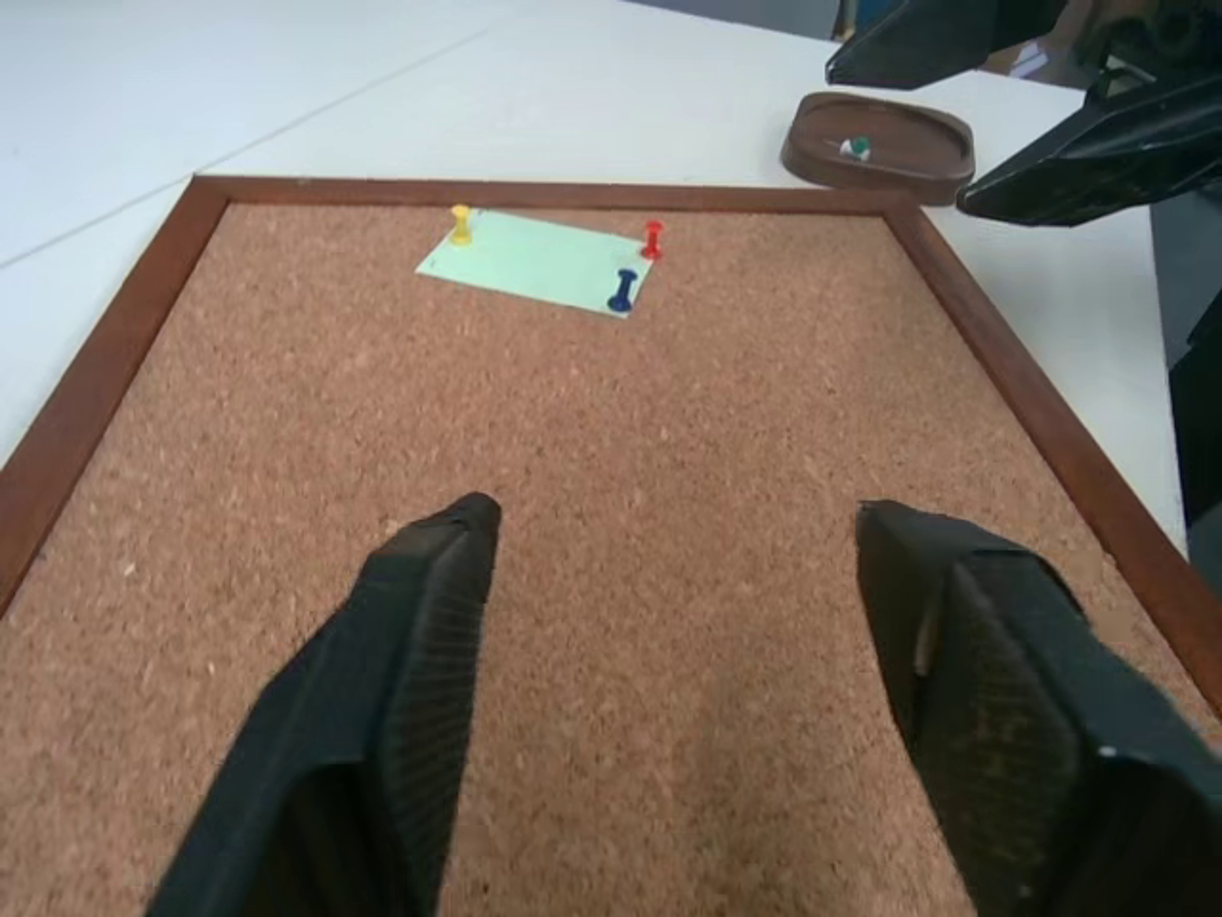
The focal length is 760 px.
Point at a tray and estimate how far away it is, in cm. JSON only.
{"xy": [883, 144], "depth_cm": 36.9}
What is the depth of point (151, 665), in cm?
15.4
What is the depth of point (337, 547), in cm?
17.7
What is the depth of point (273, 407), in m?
0.21
